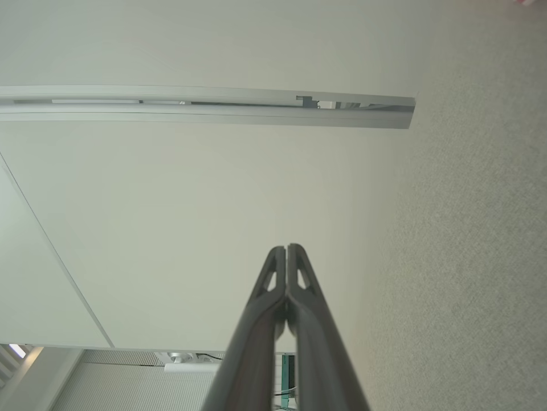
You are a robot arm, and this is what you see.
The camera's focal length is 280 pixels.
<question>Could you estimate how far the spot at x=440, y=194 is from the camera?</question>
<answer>about 25.9 centimeters</answer>
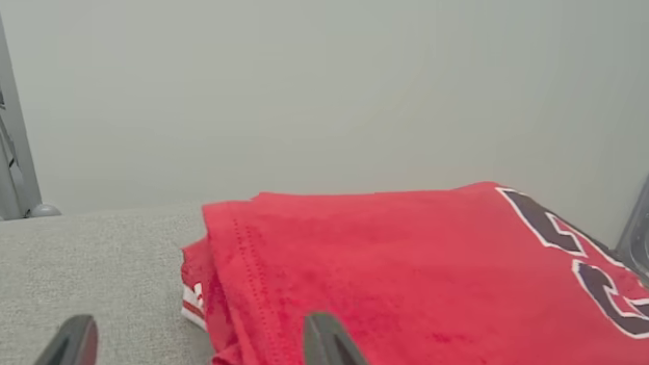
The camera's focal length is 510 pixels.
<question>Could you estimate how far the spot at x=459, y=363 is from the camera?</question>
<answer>about 17.4 centimeters</answer>
